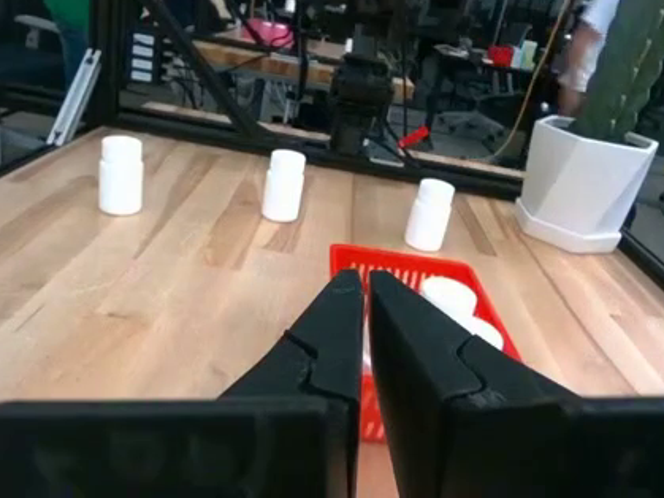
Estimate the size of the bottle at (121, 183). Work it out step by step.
True span ~ 7.7 cm
Endpoints: (121, 135), (121, 214)
Span in pixels = 214 - 135 = 79 px
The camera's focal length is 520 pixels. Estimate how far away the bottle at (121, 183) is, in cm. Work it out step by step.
Distance = focal length * true span / span in pixels = 520 * 7.7 / 79 = 50.7 cm
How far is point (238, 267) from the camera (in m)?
0.455
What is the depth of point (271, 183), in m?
0.550
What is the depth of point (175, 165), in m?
0.653
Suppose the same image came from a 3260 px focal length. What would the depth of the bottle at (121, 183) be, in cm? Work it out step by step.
Distance = focal length * true span / span in pixels = 3260 * 7.7 / 79 = 317.7 cm
